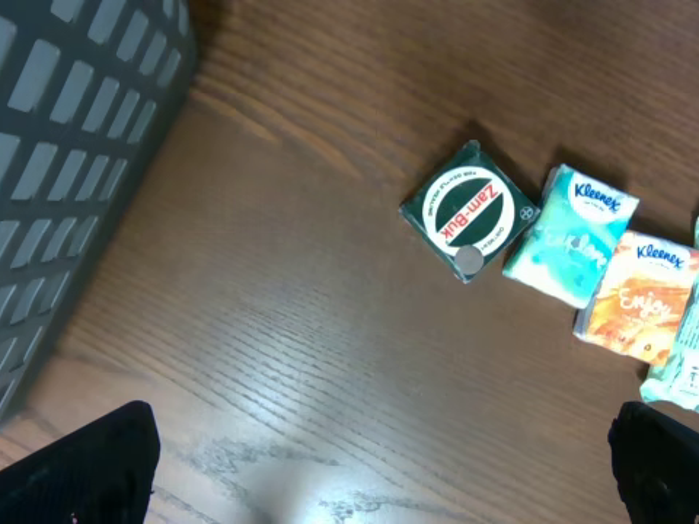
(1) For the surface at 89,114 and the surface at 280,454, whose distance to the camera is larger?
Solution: The surface at 280,454.
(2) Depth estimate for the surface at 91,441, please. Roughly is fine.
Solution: About 82 millimeters.
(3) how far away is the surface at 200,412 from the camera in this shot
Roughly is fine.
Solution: About 328 millimeters.
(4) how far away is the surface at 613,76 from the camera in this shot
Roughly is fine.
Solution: About 293 millimeters.
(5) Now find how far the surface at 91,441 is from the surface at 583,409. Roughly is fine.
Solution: About 309 millimeters.
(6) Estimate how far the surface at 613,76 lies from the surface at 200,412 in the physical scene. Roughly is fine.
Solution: About 353 millimeters.
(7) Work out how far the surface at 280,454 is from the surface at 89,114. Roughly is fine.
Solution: About 236 millimeters.
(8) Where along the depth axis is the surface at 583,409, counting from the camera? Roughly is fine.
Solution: About 306 millimeters.
